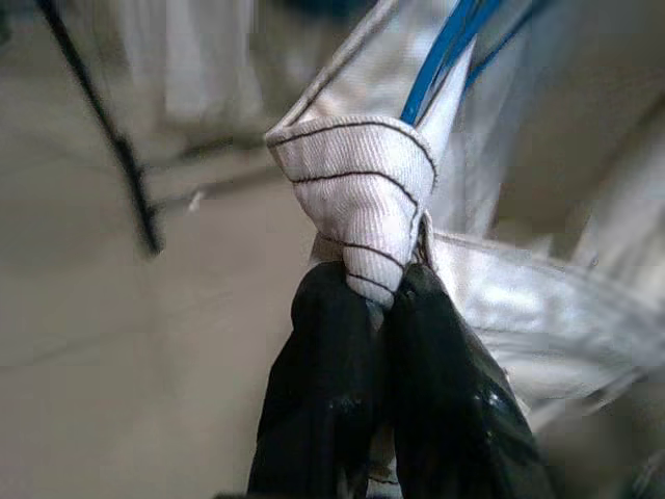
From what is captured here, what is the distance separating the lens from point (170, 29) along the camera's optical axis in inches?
30.70

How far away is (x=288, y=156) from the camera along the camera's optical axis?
0.082 metres

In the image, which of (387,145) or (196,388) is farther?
(196,388)

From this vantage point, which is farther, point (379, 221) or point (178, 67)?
point (178, 67)

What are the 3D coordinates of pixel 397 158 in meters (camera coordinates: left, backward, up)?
(-0.010, -0.072, 0.016)

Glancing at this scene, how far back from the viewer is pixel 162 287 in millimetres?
886

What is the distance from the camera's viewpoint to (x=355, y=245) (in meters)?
0.070

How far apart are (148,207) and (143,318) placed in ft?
0.906

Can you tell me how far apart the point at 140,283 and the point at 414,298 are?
924 millimetres

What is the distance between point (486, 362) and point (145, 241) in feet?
3.216

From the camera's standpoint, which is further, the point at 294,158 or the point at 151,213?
the point at 151,213

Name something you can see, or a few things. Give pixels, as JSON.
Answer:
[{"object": "blue hanger wire", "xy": [441, 52]}]

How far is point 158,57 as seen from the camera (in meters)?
0.829

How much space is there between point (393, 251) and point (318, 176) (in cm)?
2.1

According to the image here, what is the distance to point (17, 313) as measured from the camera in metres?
0.849

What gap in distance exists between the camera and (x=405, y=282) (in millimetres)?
71

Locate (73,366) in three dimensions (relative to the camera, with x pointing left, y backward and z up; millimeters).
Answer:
(508, -815, -219)

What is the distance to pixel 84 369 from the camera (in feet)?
2.671
